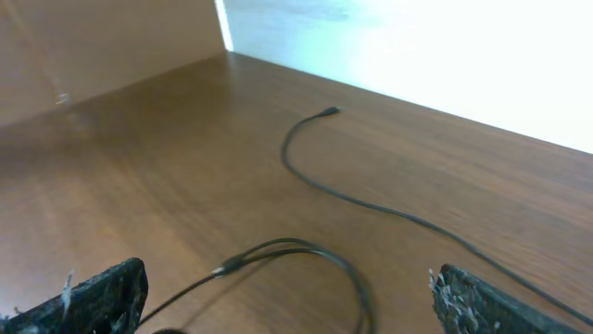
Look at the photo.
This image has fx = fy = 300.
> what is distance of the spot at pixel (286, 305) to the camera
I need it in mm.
254
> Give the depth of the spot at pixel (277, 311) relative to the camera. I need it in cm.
25.1
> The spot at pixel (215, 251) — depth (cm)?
30.4
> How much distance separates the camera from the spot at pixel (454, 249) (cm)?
28.4
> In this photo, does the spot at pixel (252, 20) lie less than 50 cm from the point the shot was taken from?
no
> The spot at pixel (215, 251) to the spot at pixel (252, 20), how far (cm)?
60.6
